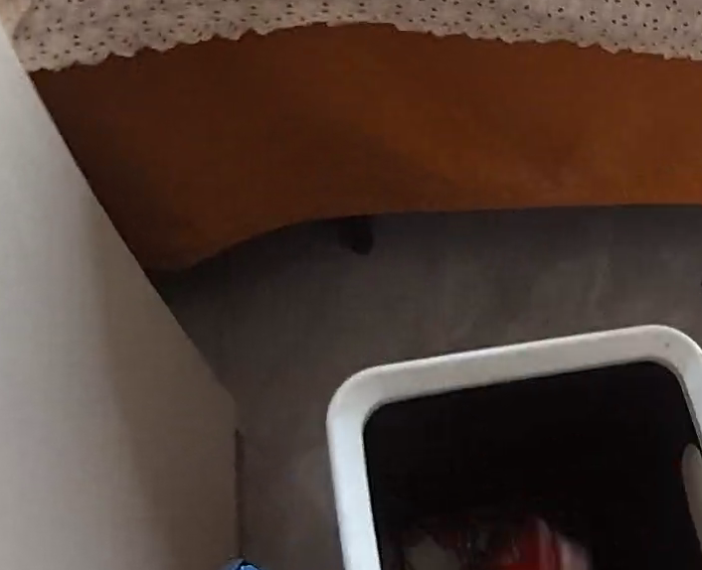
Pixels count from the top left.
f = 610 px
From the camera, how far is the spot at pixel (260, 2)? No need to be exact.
37 cm
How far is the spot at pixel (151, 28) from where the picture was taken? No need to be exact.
37 cm
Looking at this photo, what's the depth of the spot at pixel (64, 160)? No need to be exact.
28 cm
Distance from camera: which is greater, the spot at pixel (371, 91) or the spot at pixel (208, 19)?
the spot at pixel (371, 91)
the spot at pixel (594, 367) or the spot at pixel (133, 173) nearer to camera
the spot at pixel (594, 367)
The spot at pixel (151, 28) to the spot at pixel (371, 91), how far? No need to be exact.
17 cm
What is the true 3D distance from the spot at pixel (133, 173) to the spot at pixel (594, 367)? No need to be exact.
40 cm
